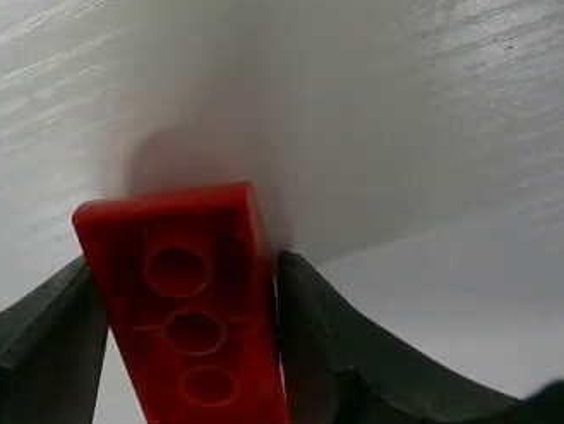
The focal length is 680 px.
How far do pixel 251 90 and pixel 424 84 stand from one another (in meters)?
0.033

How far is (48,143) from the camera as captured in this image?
0.134 m

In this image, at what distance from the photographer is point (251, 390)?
14.5cm

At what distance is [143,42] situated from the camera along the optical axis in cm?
12.3

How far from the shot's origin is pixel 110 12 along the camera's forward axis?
0.391ft

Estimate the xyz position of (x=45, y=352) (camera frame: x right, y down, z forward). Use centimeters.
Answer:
(-3.3, 2.0, 9.3)

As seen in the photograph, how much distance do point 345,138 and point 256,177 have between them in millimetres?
20

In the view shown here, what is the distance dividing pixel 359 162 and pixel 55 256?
72 mm

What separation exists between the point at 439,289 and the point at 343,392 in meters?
0.086

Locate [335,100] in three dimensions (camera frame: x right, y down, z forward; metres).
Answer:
(0.010, -0.022, 0.131)

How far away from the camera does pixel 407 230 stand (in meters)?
0.149

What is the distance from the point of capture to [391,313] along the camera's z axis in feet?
0.537

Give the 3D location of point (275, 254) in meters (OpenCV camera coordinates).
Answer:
(-0.002, 0.009, 0.152)

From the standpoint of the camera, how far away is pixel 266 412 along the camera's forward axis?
0.148m

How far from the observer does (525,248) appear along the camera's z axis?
15.3 centimetres

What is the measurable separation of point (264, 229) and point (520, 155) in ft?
0.178

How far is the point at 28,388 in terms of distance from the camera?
0.083m

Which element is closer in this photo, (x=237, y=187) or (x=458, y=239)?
(x=237, y=187)

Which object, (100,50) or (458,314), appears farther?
(458,314)

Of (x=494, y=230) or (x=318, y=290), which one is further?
(x=494, y=230)

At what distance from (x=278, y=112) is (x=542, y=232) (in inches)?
2.53
